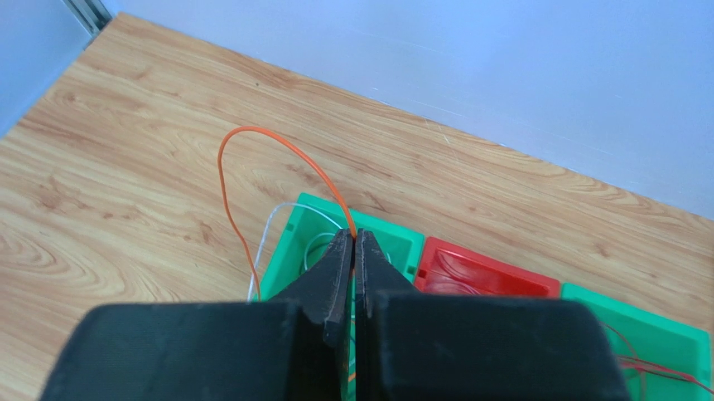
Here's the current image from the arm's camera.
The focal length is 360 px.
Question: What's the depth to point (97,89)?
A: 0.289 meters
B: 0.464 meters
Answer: B

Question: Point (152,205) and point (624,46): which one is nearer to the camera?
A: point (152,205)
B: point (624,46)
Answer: B

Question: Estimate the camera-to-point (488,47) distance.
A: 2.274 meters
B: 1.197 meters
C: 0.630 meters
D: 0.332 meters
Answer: D

